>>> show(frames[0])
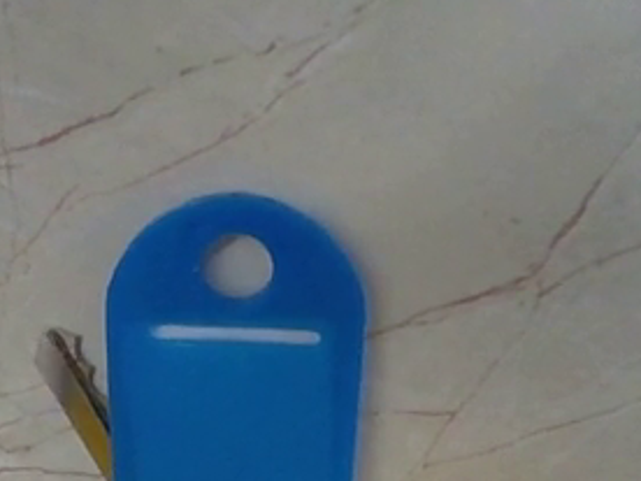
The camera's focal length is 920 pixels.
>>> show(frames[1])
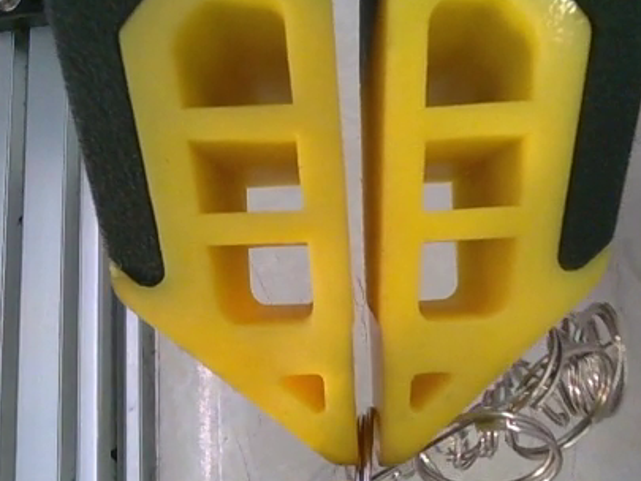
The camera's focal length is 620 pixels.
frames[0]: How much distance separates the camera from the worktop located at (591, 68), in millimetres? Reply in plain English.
The distance between the lens and the worktop located at (591, 68) is 71 millimetres.
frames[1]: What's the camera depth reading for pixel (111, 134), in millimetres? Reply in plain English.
Pixel (111, 134) has a depth from the camera of 64 millimetres.
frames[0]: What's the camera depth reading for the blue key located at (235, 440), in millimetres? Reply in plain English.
In camera coordinates, the blue key located at (235, 440) has a depth of 80 millimetres.
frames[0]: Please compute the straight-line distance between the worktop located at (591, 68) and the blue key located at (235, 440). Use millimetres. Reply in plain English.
The vector from the worktop located at (591, 68) to the blue key located at (235, 440) has a length of 41 millimetres.
